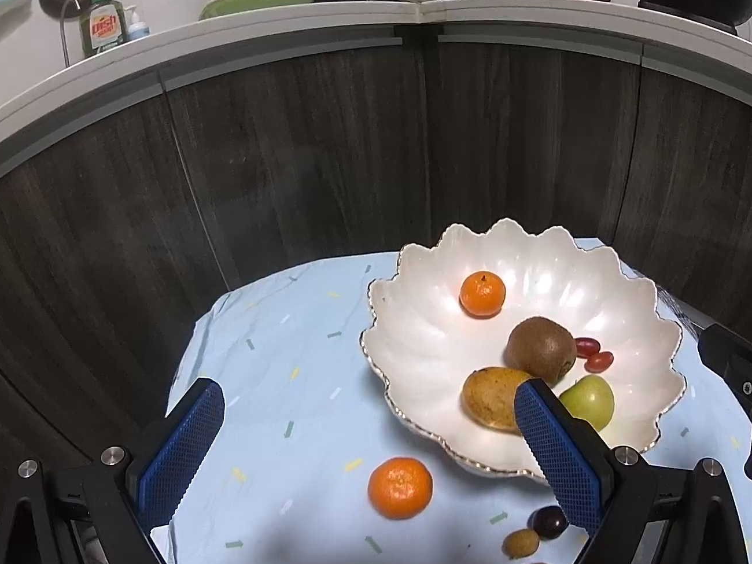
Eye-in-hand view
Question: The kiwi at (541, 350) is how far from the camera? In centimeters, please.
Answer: 25.2 centimeters

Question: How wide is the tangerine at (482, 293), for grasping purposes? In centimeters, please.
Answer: 4.7 centimeters

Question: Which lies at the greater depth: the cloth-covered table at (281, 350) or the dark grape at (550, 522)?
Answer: The cloth-covered table

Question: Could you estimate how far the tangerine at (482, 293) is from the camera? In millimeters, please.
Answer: 332 millimeters

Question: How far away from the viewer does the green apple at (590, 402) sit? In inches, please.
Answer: 8.2 inches

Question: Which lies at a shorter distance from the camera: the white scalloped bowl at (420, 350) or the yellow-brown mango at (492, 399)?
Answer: The yellow-brown mango

